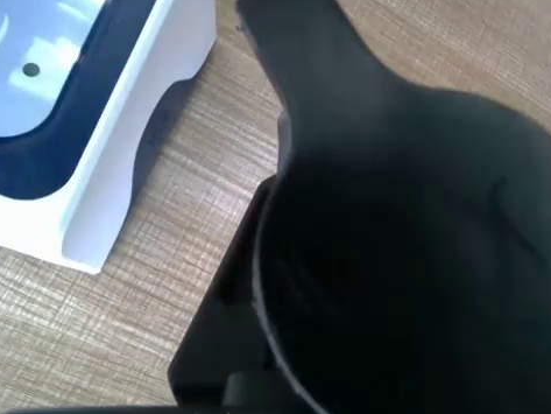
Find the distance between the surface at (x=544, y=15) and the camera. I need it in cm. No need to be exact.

Roughly 20 centimetres from the viewpoint.

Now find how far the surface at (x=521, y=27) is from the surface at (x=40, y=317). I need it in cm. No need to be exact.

26 centimetres

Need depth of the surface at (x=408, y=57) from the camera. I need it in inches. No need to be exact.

The surface at (x=408, y=57) sits about 7 inches away.

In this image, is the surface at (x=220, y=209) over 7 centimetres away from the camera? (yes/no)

yes

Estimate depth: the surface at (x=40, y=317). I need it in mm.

I'd say 139 millimetres.

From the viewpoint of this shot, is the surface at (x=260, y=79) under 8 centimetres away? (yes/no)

no

